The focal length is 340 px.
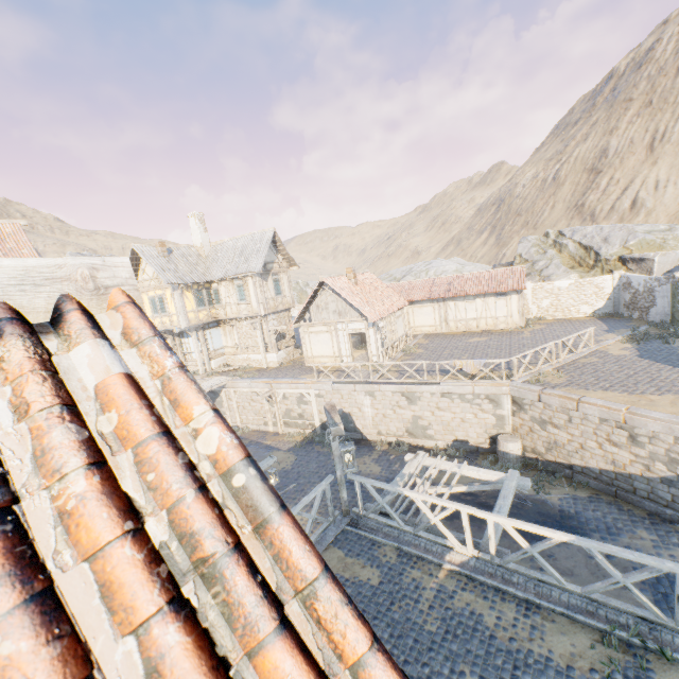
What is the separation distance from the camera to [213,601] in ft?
2.93

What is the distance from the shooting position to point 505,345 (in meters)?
21.8

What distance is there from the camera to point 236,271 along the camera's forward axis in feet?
79.5

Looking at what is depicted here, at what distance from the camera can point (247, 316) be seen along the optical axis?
82.5 feet

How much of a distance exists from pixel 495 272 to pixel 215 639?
30834mm

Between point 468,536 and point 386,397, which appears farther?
point 386,397

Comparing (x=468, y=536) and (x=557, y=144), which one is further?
(x=557, y=144)

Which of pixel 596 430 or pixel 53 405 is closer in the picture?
pixel 53 405

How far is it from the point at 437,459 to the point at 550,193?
217 ft

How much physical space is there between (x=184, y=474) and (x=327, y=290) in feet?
69.6

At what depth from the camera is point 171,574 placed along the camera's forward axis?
89 cm

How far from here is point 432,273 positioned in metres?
41.0

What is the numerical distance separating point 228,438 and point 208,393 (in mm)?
24878

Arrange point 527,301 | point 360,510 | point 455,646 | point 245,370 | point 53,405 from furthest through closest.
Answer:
point 527,301 → point 245,370 → point 360,510 → point 455,646 → point 53,405

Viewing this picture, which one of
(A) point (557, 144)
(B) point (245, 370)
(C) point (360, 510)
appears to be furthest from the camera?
(A) point (557, 144)

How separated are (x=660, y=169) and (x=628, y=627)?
60.2 metres

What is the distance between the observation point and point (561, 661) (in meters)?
4.88

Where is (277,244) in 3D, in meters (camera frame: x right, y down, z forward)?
(-4.70, -7.19, 25.72)

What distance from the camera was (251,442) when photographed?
20859mm

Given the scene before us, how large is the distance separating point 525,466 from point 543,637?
1056 cm

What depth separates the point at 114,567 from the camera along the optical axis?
819 mm

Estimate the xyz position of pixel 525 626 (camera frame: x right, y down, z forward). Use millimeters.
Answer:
(2963, 4567, 5402)

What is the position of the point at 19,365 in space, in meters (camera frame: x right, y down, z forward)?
(-0.98, 0.08, 1.04)
